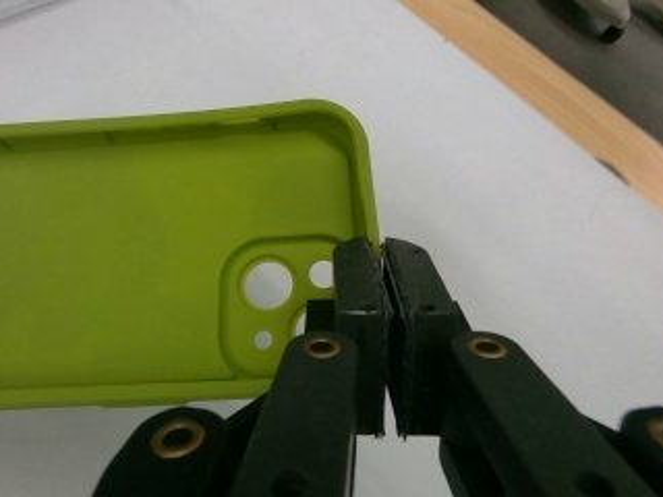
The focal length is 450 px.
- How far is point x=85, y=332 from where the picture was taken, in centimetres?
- roughly 9.7 cm
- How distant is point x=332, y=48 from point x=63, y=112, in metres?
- roughly 0.154 m
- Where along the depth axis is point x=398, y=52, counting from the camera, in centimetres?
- roughly 28.9 cm
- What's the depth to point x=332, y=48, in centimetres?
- roughly 27.6 cm
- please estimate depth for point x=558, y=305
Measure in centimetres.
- roughly 23.3 cm
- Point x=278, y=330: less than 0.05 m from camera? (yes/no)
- no
